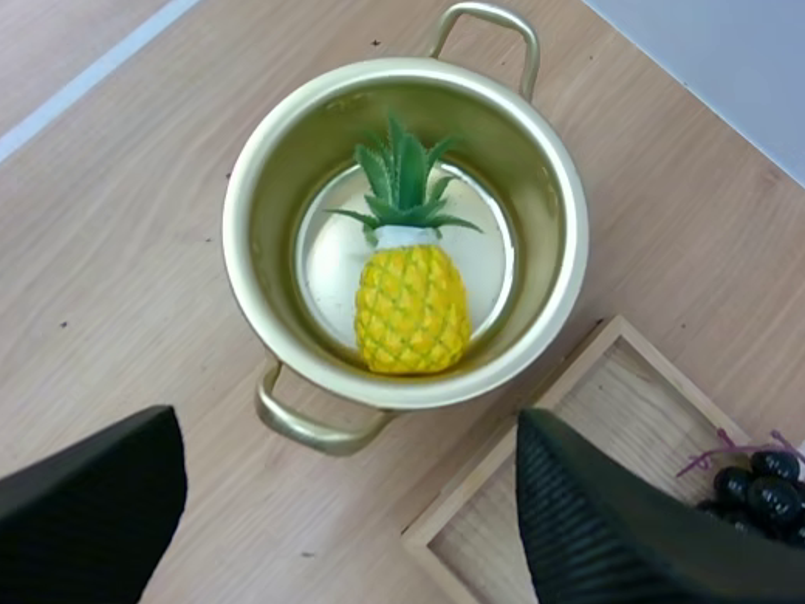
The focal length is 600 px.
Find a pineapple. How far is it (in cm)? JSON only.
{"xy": [411, 301], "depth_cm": 27.7}
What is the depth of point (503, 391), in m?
0.325
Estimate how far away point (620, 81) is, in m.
0.371
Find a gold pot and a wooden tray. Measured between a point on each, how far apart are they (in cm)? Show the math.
Gold pot: pixel (294, 257), depth ≈ 32.6 cm
Wooden tray: pixel (621, 394), depth ≈ 31.9 cm
Offset in the image plane ≈ 19.0 cm
Depth offset = 32.6 − 31.9 = 0.7 cm
Total distance = √(offset in the image plane² + depth offset²) = √(19.0² + 0.7²) = 19.0 cm
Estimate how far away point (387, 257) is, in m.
0.289
